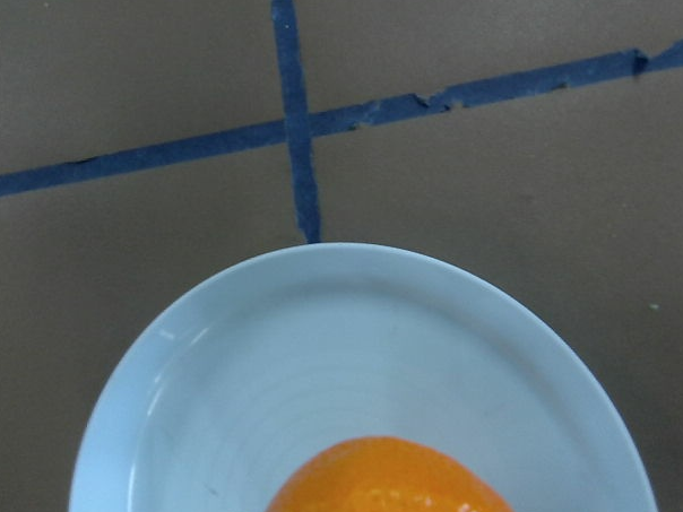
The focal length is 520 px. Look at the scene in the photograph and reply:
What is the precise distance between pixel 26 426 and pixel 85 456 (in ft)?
0.155

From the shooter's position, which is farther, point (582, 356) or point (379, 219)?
point (379, 219)

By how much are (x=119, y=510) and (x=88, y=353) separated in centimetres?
6.1

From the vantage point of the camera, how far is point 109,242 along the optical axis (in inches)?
8.53

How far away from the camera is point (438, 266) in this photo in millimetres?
170

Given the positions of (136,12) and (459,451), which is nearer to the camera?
(459,451)

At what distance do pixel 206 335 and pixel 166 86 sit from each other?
0.108 m

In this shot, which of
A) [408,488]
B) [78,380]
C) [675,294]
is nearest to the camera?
[408,488]

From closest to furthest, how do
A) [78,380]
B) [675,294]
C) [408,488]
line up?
[408,488]
[675,294]
[78,380]

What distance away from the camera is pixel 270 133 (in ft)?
0.686

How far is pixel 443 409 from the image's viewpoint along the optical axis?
0.588ft

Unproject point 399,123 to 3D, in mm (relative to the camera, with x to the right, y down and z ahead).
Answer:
(22, -50, 199)

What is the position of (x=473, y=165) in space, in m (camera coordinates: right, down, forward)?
(0.048, -0.033, 0.191)

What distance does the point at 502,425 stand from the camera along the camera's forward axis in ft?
0.572

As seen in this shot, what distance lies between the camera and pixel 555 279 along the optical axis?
0.180m

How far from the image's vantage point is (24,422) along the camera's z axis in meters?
0.213

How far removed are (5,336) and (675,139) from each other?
27.1 centimetres

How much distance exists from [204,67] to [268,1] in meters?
0.038

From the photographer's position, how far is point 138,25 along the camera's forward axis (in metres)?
0.228

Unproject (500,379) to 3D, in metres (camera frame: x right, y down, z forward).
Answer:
(0.053, 0.041, 0.176)

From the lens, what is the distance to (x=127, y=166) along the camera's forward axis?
0.721ft

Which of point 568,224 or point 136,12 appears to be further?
point 136,12

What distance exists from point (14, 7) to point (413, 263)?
0.226 metres
